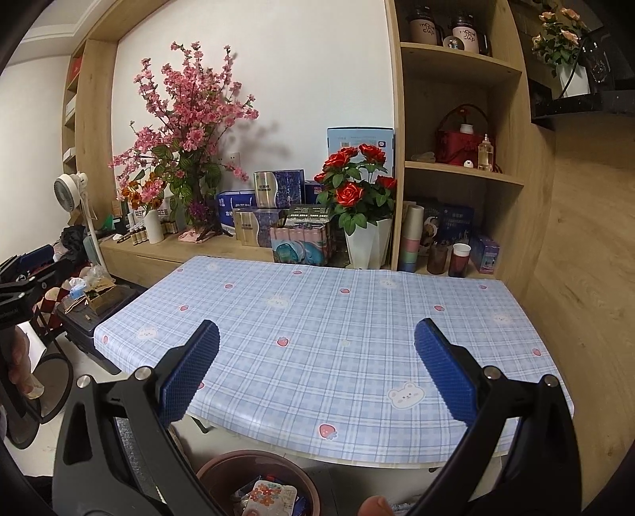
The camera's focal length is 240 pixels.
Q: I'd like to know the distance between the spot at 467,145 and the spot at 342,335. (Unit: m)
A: Approximately 0.766 meters
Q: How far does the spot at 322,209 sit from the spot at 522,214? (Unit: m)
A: Approximately 0.743 meters
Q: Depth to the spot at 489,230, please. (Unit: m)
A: Approximately 0.819 meters
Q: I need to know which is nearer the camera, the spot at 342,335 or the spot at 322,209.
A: The spot at 342,335
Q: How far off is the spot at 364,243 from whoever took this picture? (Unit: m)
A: Approximately 0.786 meters
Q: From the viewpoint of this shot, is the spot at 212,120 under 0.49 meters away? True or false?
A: False
